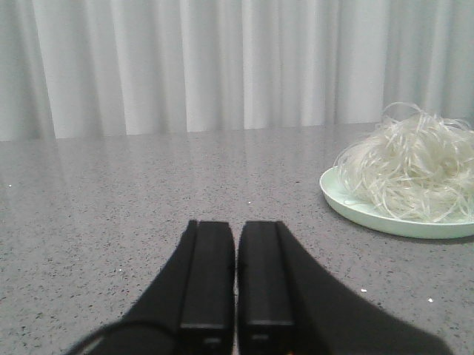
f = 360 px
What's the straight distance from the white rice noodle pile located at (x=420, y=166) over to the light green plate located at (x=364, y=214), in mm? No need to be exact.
76 millimeters
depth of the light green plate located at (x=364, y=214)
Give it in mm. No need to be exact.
336 millimeters
